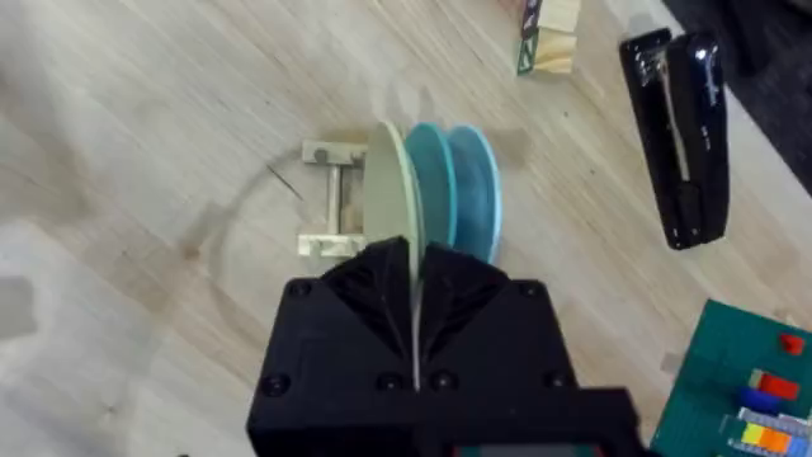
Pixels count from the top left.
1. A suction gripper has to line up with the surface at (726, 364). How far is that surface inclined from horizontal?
3 degrees
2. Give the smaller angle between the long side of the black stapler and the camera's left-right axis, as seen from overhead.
73 degrees
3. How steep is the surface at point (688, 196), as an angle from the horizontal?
82 degrees
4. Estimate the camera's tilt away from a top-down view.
13 degrees
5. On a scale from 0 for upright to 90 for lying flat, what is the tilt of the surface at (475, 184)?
29 degrees
